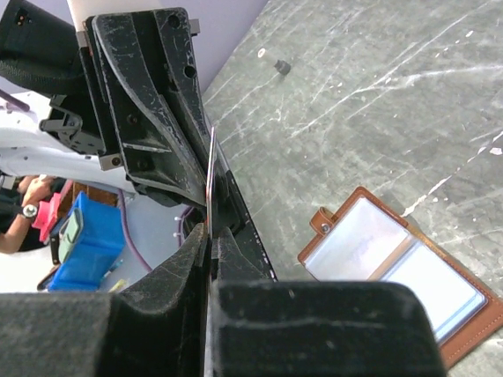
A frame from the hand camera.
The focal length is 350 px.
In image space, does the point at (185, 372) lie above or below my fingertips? below
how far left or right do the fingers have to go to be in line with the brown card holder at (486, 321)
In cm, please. 19.3cm to the right
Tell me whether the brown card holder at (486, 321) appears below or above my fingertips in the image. below
